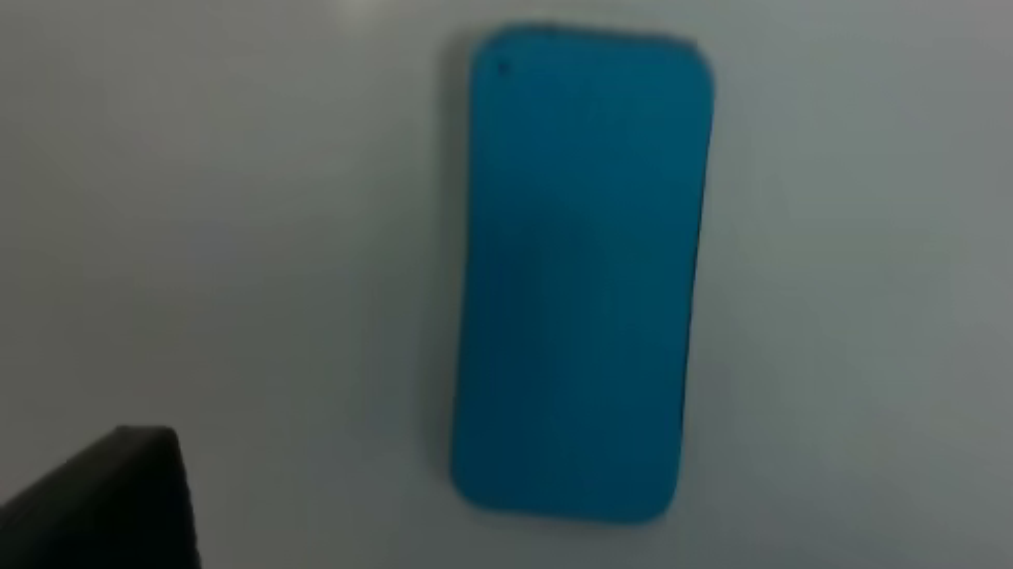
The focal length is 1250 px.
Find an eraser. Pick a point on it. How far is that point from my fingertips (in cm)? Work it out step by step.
Where the fingertips would meet: pixel (708, 559), depth ≈ 12.0 cm
Eraser: pixel (584, 268), depth ≈ 25.2 cm
Ahead = object depth - fingertip depth = 25.2 - 12.0 = 13.2 cm
Right of the fingertips ≈ -2.0 cm
Down from the fingertips ≈ -2.5 cm
Total distance = √(ahead² + right² + down²) = √(13.2² + (-2.0)² + (-2.5)²) = 13.6 cm
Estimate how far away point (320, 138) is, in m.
0.263
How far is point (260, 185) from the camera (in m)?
0.267
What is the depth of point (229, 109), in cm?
26.2
